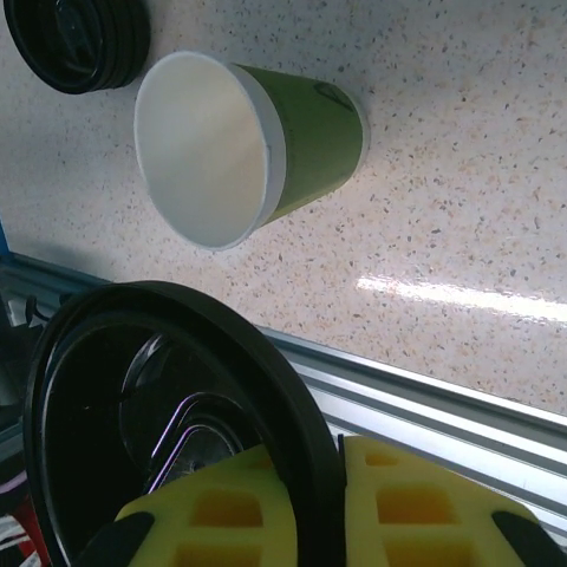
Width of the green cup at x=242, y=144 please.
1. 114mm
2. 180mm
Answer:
1
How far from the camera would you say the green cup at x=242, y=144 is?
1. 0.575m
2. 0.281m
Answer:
2
